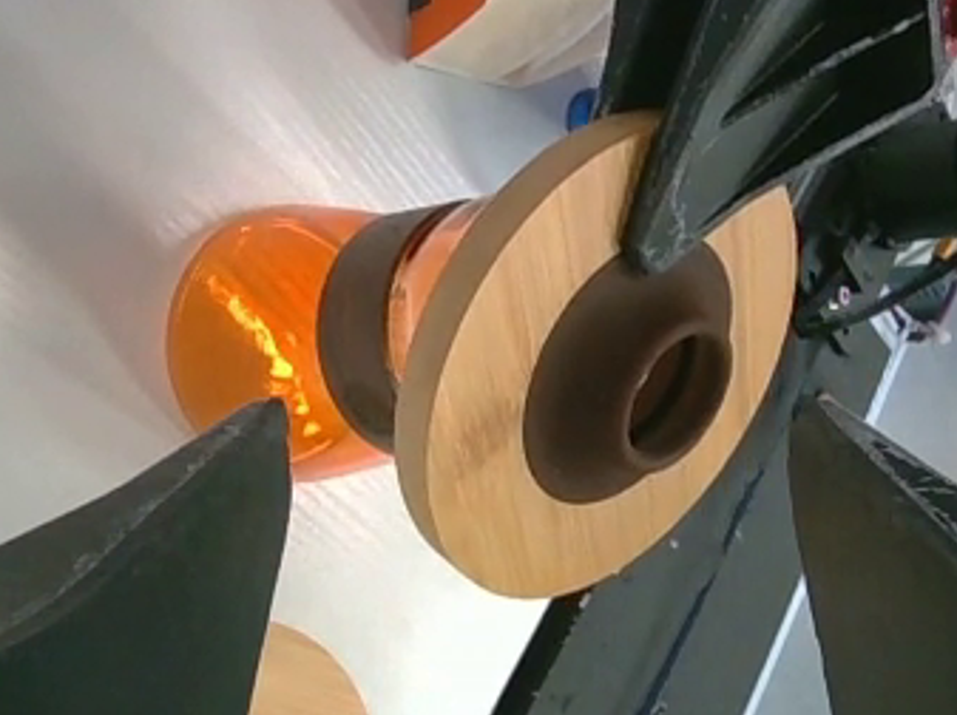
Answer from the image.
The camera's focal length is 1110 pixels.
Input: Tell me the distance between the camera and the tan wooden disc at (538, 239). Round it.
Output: 9 inches.
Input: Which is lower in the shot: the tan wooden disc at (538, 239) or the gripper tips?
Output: The gripper tips.
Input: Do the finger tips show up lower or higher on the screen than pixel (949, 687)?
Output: Higher.
